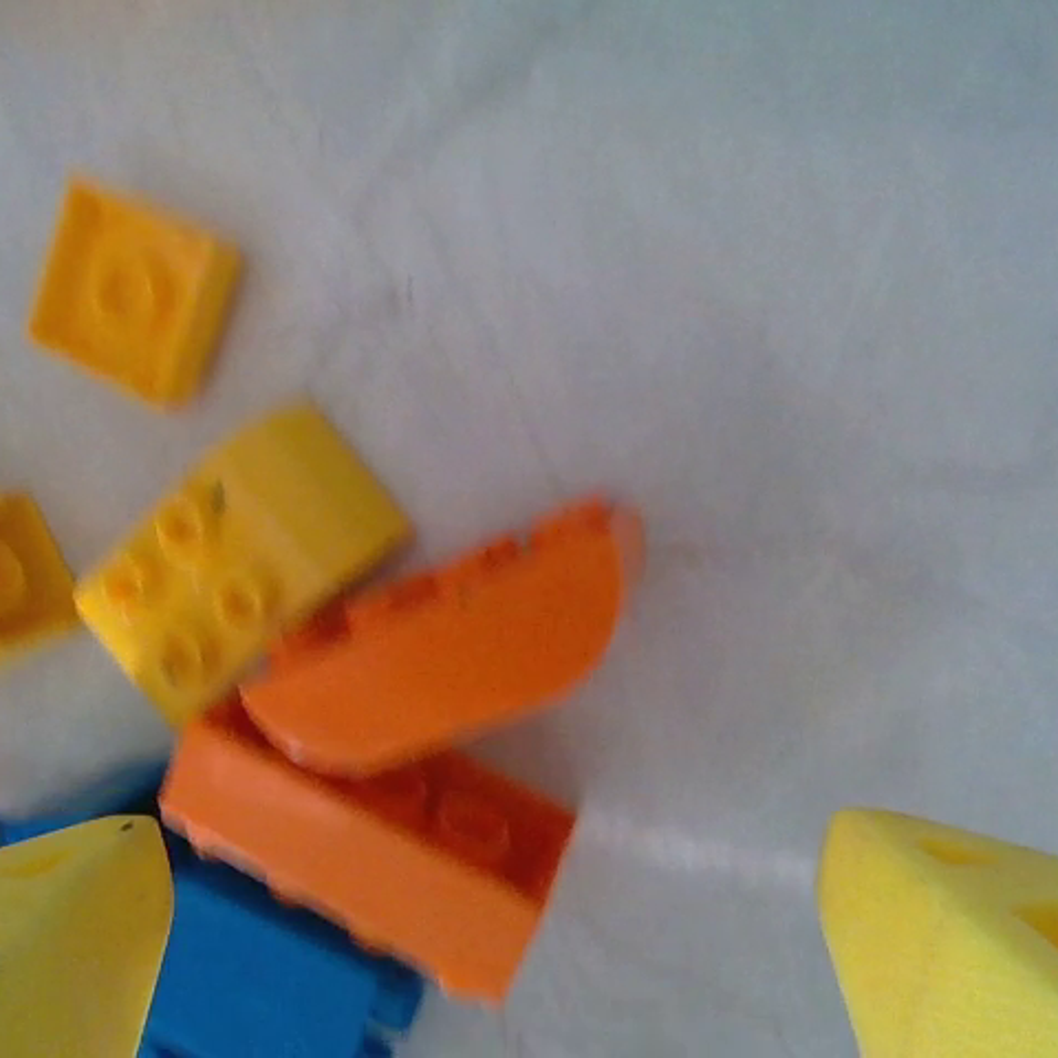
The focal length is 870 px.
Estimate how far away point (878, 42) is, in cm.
12.6
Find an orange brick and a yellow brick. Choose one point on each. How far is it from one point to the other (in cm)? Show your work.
Orange brick: at (435, 854), depth ≈ 13.0 cm
Yellow brick: at (278, 519), depth ≈ 14.4 cm
Offset in the image plane ≈ 5.7 cm
Depth offset = 14.4 - 13.0 = 1.4 cm
Straight-line distance = √(offset in the image plane² + depth offset²) = √(5.7² + 1.4²) = 5.9 cm
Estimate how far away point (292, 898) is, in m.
0.143
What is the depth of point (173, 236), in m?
0.150
